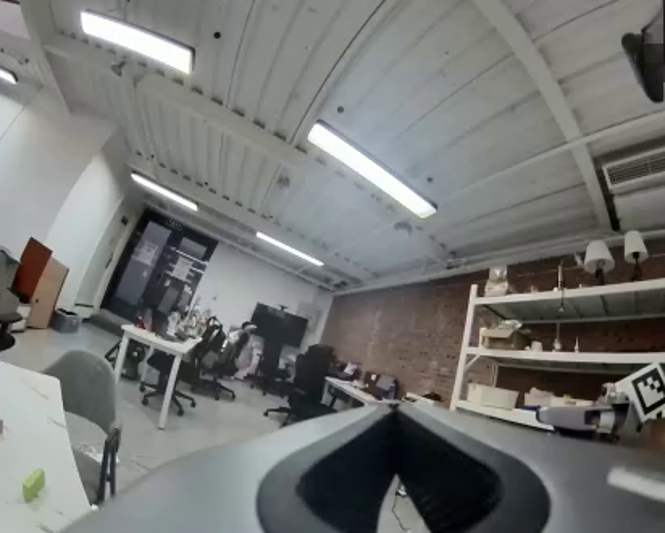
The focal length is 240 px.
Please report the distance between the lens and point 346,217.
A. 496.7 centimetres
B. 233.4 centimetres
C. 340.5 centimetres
C.
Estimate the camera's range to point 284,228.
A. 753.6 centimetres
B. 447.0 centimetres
B.
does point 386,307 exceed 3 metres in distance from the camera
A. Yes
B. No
A.
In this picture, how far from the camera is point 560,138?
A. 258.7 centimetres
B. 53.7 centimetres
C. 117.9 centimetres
C.
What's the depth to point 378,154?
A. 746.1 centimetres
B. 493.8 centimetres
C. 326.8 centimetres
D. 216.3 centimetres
D.
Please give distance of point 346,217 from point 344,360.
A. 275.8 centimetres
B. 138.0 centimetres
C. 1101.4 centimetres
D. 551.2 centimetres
A.
